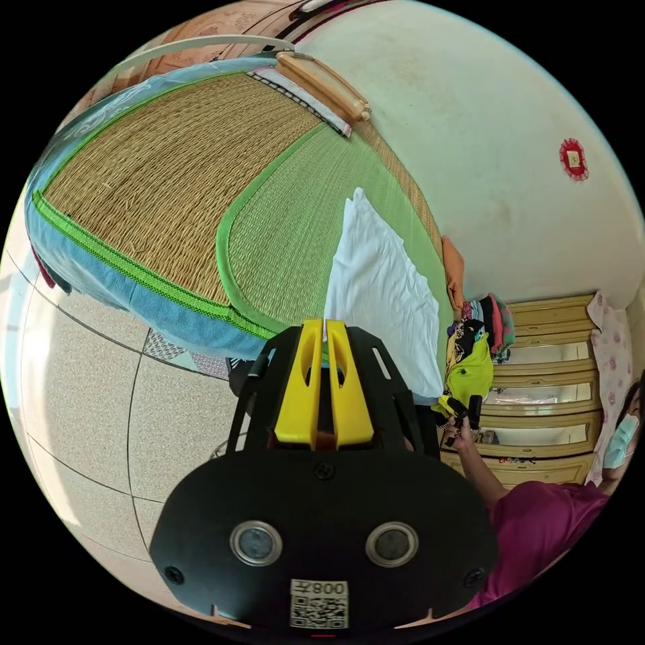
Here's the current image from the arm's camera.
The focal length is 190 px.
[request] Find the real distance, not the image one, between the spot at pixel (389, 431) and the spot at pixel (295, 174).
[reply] 36.6 cm
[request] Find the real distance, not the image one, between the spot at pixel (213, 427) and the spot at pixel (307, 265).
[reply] 73.0 cm
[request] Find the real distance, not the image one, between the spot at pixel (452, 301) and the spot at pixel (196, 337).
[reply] 120.1 cm
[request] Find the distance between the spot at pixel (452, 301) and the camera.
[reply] 96.3 cm
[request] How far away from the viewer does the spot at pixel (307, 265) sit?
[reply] 26.0 cm
